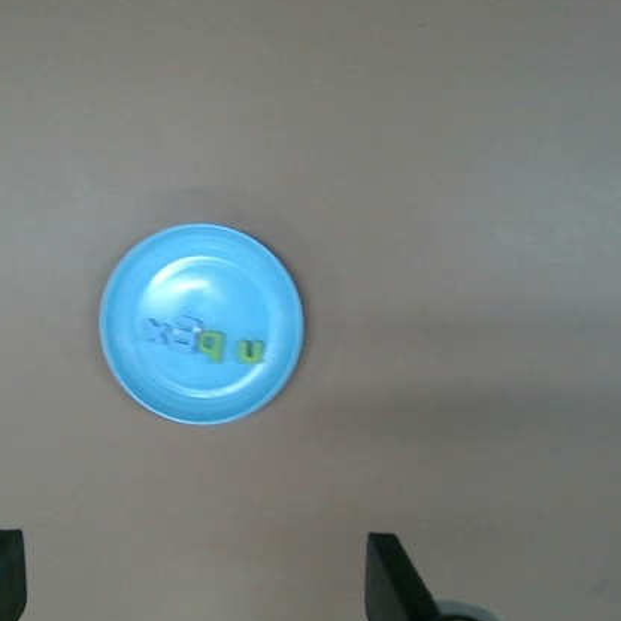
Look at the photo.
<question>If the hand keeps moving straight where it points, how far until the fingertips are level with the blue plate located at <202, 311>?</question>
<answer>Roughly 44 cm.</answer>
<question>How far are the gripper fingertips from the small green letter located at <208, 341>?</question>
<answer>44 cm from the fingertips.</answer>
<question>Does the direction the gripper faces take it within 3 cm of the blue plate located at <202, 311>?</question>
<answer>no</answer>
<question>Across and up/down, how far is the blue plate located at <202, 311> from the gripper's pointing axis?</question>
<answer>Go 2 cm to the left and 6 cm up.</answer>
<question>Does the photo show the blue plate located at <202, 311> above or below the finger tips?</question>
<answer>The blue plate located at <202, 311> appears above the finger tips in the photo.</answer>
